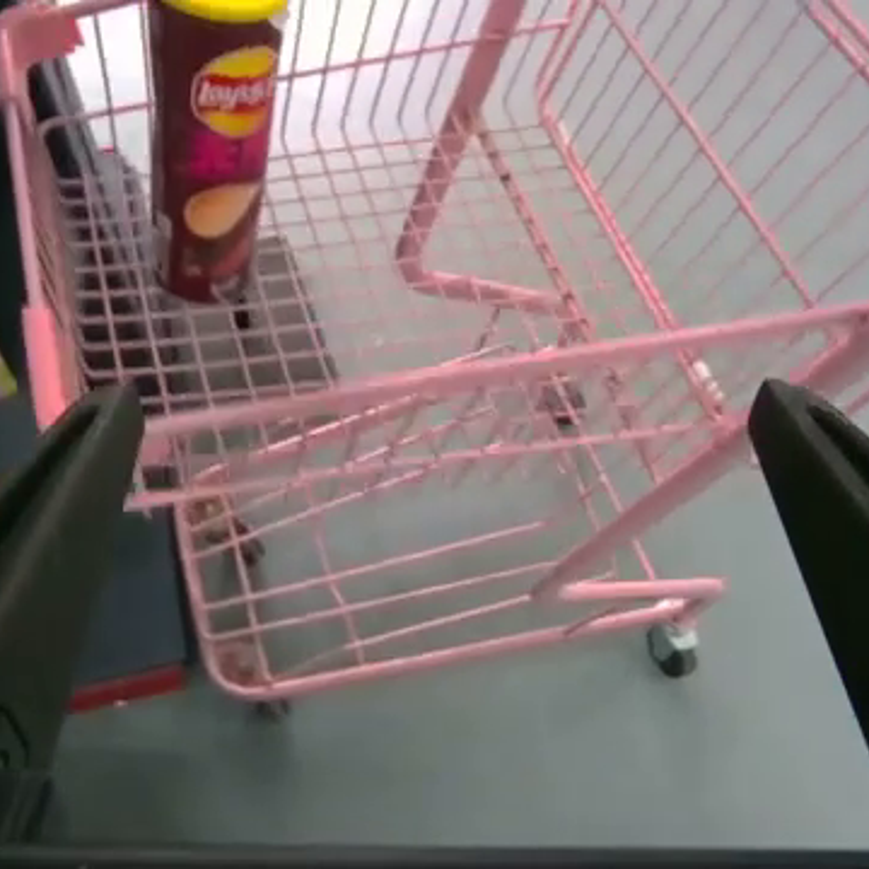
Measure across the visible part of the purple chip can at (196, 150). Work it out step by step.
Physical size ≈ 5.8 cm
Edge pixels: (155, 150), (266, 150)
Size in pixels = 266 - 155 = 111 px
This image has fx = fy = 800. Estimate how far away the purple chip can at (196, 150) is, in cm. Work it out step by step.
Depth = focal length × physical size / size in pixels = 800 × 5.8 / 111 = 41.8 cm
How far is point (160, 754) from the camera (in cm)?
95.0
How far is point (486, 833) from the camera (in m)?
0.935
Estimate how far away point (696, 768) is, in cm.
100.2
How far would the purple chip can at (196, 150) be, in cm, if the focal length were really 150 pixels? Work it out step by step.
Depth = focal length × physical size / size in pixels = 150 × 5.8 / 111 = 7.8 cm
